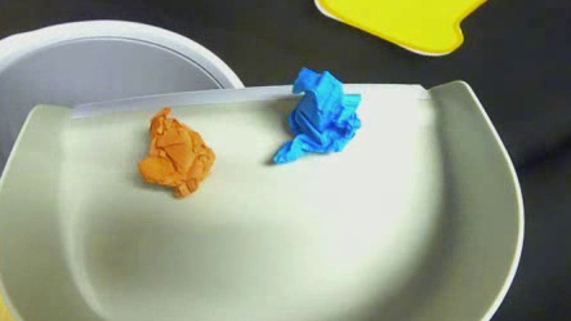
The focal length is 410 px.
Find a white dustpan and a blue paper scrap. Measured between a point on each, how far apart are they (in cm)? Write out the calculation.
White dustpan: at (253, 304), depth ≈ 16.3 cm
Blue paper scrap: at (322, 117), depth ≈ 16.9 cm
Difference in the image plane ≈ 9.3 cm
Depth difference = 16.9 − 16.3 = 0.6 cm
Straight-line distance = √(difference in the image plane² + depth difference²) = √(9.3² + 0.6²) = 9.3 cm
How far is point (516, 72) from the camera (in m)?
0.34
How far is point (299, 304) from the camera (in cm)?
16.2
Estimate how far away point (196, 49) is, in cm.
30.1
